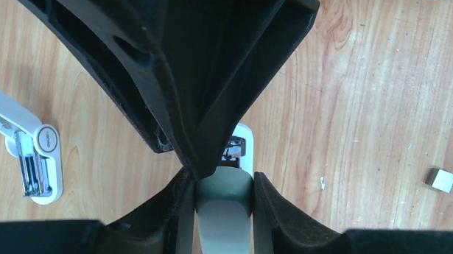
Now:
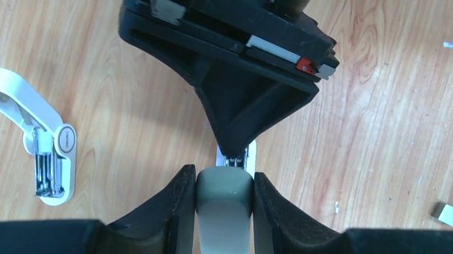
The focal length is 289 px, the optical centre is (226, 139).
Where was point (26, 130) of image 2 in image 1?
[7, 134]
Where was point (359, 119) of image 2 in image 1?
[338, 88]
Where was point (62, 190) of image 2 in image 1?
[50, 189]
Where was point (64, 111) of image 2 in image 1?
[44, 112]
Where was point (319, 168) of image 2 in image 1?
[300, 143]
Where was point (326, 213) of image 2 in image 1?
[312, 189]
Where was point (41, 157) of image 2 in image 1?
[26, 158]
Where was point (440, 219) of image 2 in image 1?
[435, 185]
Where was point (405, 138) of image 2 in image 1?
[390, 102]
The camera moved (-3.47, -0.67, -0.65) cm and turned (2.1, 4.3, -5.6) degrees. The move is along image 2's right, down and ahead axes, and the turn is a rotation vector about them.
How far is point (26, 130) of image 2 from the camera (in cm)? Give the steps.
Match in image 1: (7, 134)
Lens distortion: small
Corrected for the turn = (7, 134) rotated by (-2.1, -4.3, 5.6) degrees = (-28, 121)
Shift in x = -28 - 26 = -54 px
Pixels from centre = -28 - 226 = -254 px
Depth = (focal length × move right - pixels from centre × move ahead) / shift = (289 × (-3.47) - (-254) × (-0.65)) / (-54) = (-1002.83 - 165.1) / (-54) = -1167.93 / (-54) = 21.6 cm
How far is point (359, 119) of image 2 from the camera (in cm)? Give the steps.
Match in image 1: (338, 88)
Lens distortion: small
Corrected for the turn = (338, 88) rotated by (-2.1, -4.3, 5.6) degrees = (317, 110)
Shift in x = 317 - 359 = -42 px
Pixels from centre = 317 - 226 = 91 px
Depth = (focal length × move right - pixels from centre × move ahead) / shift = (289 × (-3.47) - 91 × (-0.65)) / (-42) = (-1002.83 - (-59.15)) / (-42) = -943.68 / (-42) = 22.5 cm
